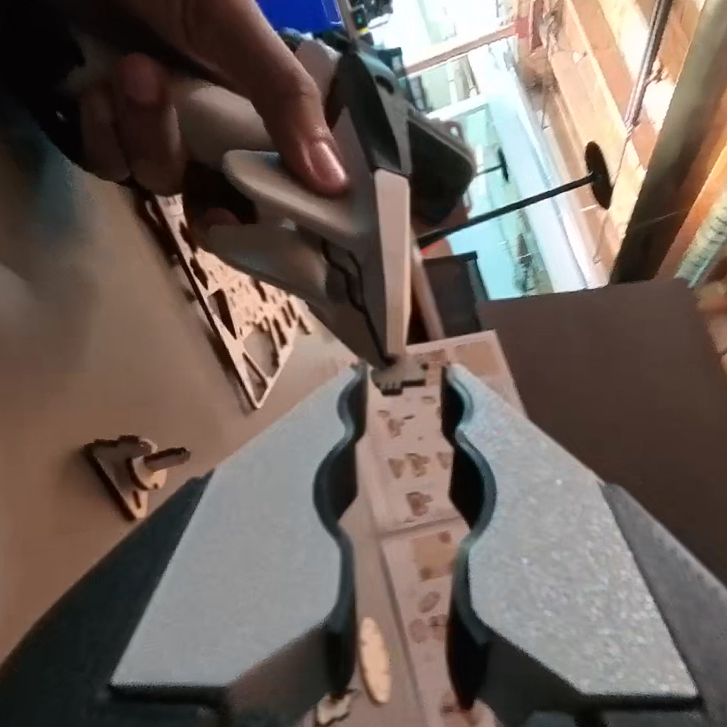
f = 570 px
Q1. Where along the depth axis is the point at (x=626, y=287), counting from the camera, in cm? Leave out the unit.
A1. 64.8

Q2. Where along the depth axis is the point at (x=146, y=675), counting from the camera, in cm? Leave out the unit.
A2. 6.3

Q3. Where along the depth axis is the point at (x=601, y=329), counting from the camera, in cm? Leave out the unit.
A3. 61.5

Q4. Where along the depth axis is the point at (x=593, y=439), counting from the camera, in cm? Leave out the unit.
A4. 55.3

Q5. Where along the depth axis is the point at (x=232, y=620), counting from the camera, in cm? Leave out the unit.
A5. 6.9

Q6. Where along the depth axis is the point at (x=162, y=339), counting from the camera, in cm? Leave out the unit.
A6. 24.9

